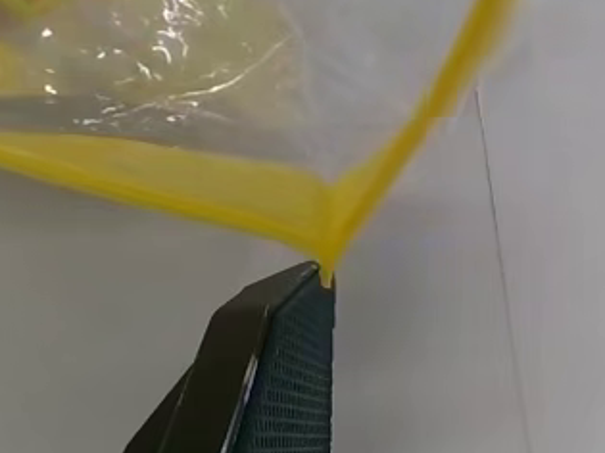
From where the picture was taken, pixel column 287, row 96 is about 14.4 centimetres away.
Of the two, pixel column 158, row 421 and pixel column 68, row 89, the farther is pixel column 68, row 89.
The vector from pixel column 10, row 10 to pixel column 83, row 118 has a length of 1.8 centimetres.
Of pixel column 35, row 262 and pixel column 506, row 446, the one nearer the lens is pixel column 35, row 262.
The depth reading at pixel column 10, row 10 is 11.8 centimetres.
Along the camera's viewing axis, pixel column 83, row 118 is 12.3 centimetres out.
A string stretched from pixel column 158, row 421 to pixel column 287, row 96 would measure 8.4 centimetres.
